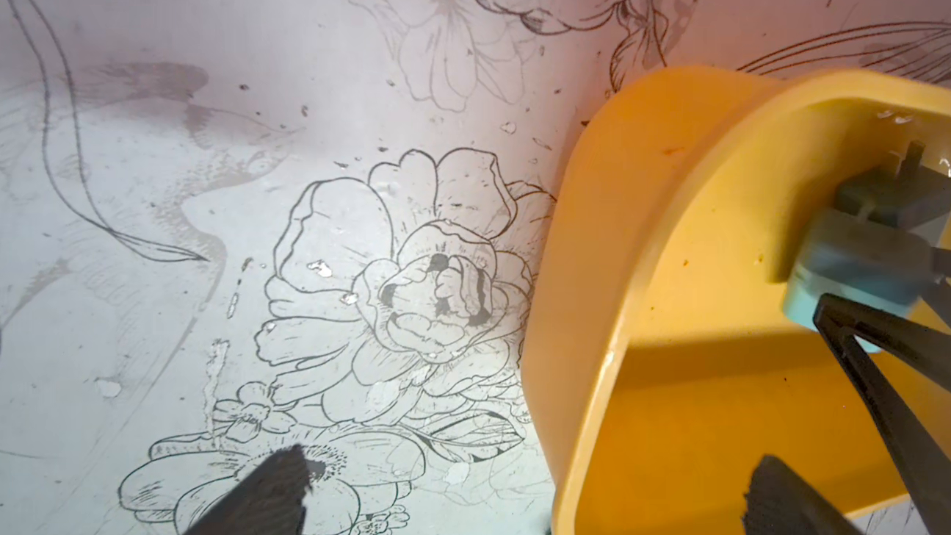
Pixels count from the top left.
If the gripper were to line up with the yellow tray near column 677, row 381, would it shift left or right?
Right
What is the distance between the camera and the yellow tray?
9.1 inches
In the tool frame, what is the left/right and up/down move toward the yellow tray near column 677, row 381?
Right: 2.7 inches, down: 3.4 inches
